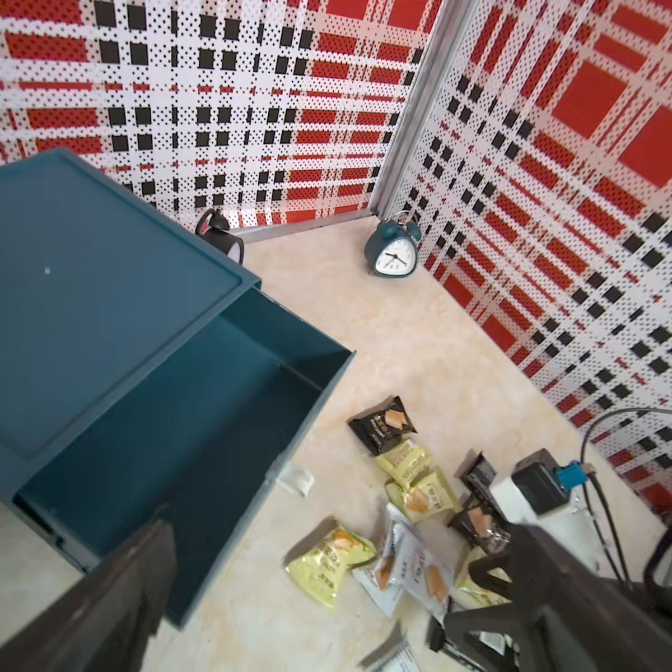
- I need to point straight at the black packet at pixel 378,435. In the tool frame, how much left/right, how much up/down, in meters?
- 0.052 m to the right, 0.237 m down.
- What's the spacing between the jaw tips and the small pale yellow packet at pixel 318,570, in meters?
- Approximately 0.319 m.
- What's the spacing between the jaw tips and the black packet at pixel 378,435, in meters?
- Approximately 0.392 m.
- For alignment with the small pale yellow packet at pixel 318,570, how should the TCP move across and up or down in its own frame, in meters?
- 0.018 m to the left, 0.271 m down.
